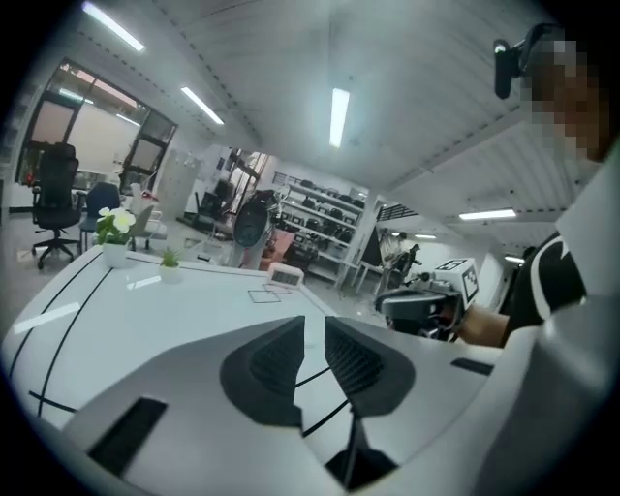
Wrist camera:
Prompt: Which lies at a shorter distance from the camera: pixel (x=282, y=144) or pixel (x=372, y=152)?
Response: Pixel (x=372, y=152), it seems.

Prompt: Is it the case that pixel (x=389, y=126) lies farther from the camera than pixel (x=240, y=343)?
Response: yep

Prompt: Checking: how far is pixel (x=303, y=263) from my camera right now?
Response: It's roughly 10.6 ft from the lens.

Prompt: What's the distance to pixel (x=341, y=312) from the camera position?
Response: I'd estimate 7.4 ft.

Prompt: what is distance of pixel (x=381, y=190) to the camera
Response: It's about 11.5 ft away.

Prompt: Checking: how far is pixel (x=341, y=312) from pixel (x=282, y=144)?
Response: Close to 13.1 ft.

